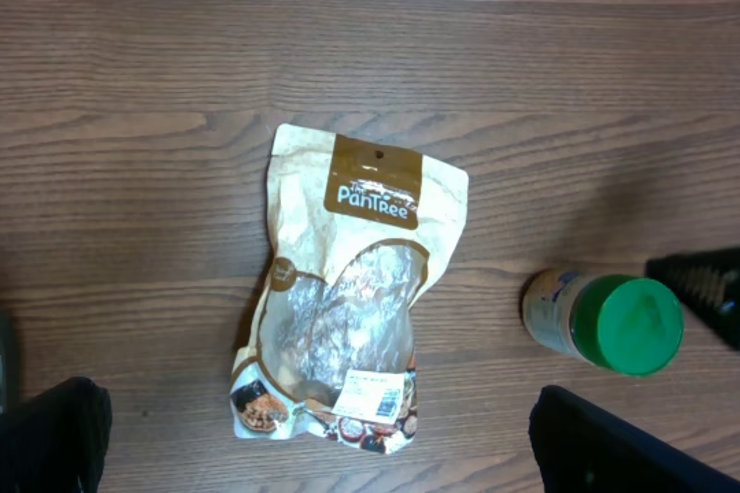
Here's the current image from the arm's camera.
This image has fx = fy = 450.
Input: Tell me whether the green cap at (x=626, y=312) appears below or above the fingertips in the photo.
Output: Above
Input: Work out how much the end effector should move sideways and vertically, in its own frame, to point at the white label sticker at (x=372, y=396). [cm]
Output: 3.8 cm right; 16.0 cm down
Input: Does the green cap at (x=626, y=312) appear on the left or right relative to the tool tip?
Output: Right
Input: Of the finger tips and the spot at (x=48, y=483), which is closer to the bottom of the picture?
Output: The spot at (x=48, y=483)
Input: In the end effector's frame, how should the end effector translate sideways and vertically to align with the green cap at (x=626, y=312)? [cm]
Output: 20.0 cm right; 9.1 cm down
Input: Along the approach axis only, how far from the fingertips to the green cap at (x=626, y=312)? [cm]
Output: Around 16.7 cm
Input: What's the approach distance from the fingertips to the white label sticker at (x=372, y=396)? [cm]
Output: Around 16.5 cm
